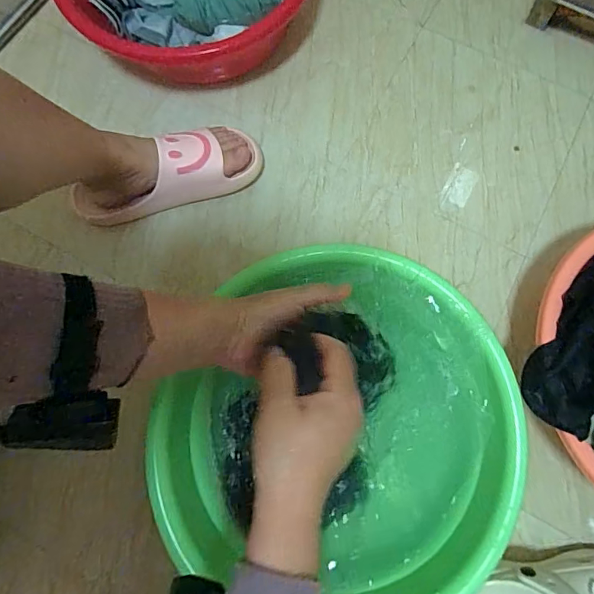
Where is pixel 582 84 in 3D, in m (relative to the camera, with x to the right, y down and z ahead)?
(0.452, -0.337, 0.612)

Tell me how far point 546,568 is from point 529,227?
408 millimetres

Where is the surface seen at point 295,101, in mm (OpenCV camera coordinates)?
(-1, -318, 673)

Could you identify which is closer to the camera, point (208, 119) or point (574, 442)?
point (574, 442)

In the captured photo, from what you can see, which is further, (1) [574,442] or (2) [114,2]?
(2) [114,2]

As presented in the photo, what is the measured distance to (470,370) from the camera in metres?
0.476

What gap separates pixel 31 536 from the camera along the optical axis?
613mm

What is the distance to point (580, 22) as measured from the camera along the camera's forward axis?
57.8 centimetres

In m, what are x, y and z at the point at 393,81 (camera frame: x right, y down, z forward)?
(0.155, -0.349, 0.654)

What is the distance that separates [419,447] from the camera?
0.493m

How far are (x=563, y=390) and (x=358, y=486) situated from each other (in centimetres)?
23.7

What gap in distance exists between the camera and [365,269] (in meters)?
0.484

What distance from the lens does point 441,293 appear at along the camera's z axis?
467 millimetres

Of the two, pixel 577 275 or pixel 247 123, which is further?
pixel 247 123

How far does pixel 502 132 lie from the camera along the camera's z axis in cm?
62.0

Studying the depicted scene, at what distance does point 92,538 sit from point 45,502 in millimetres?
74

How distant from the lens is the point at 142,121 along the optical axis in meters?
0.706

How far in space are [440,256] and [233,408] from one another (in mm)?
334

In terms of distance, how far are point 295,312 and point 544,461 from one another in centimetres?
38.8

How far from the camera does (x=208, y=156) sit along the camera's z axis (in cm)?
59.7

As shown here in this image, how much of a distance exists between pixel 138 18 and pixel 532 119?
0.602 meters

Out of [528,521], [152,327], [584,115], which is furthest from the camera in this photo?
[584,115]

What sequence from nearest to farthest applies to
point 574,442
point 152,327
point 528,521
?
point 152,327 < point 574,442 < point 528,521
